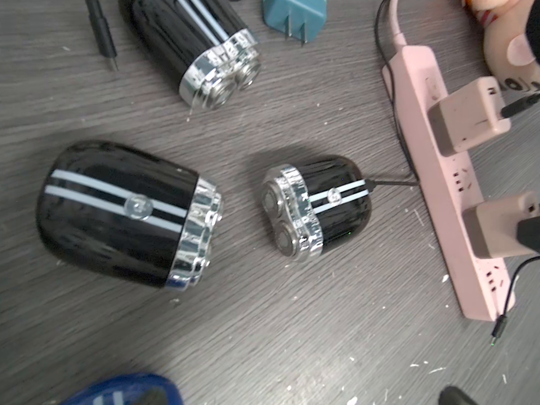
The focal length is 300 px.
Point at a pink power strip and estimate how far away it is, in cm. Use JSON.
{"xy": [448, 183], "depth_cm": 25.0}
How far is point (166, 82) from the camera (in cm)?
17.5
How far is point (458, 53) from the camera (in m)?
0.348
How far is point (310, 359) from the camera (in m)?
0.191
